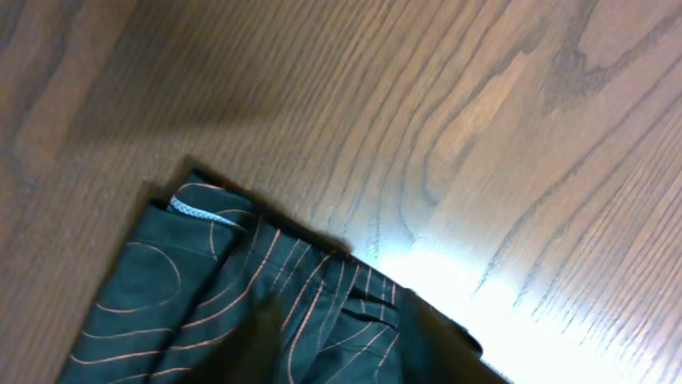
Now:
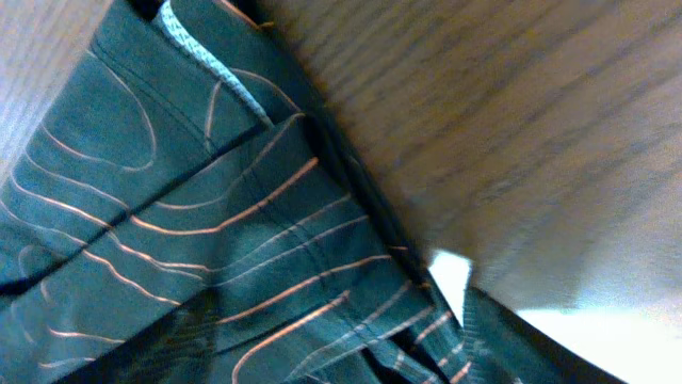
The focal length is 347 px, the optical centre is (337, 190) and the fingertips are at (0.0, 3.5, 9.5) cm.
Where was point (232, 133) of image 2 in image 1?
[225, 244]
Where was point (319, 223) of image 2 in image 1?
[293, 258]
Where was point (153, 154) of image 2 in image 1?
[179, 283]
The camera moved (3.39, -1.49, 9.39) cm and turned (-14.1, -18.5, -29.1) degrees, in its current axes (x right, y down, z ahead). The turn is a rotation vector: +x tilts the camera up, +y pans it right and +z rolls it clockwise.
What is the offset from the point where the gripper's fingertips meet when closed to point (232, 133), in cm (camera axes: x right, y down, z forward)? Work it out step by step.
Same point in image 1: (225, 244)
Lens distortion: small
Corrected for the turn = (225, 244) rotated by (14.1, 18.5, 29.1) degrees = (346, 129)
Shift in x = 346 - 232 = 114 px
Pixels from centre = 346 - 337 = 9 px
Depth = (focal length * move right - pixels from centre * move ahead) / shift = (347 * 3.39 - 9 * 9.39) / 114 = (1176.33 - 84.51) / 114 = 1091.82 / 114 = 9.6 cm
Right of the camera = (x - centre x) * depth / focal length = (232 - 337) * 9.6 / 347 = -2.9 cm
Down from the camera = (y - centre y) * depth / focal length = (133 - 190) * 9.6 / 347 = -1.6 cm
From the fingertips = (right, down, depth) - fingertips = (-2.9, -1.6, 9.6) - (0.0, 3.5, 9.5) = (-2.9, -5.1, 0.1) cm
Is that point where the fingertips would close? no
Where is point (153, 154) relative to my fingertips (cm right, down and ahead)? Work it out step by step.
Same point in image 1: (179, 283)
Lens distortion: small
Corrected for the turn = (179, 283) rotated by (14.1, 18.5, 29.1) degrees = (296, 141)
Shift in x = 296 - 153 = 143 px
Pixels from centre = 296 - 337 = -41 px
Depth = (focal length * move right - pixels from centre * move ahead) / shift = (347 * 3.39 - (-41) * 9.39) / 143 = (1176.33 - (-384.99)) / 143 = 1561.32 / 143 = 10.9 cm
Right of the camera = (x - centre x) * depth / focal length = (153 - 337) * 10.9 / 347 = -5.8 cm
Down from the camera = (y - centre y) * depth / focal length = (154 - 190) * 10.9 / 347 = -1.1 cm
From the fingertips = (right, down, depth) - fingertips = (-5.8, -1.1, 10.9) - (0.0, 3.5, 9.5) = (-5.8, -4.6, 1.4) cm
Is that point where the fingertips would close? no
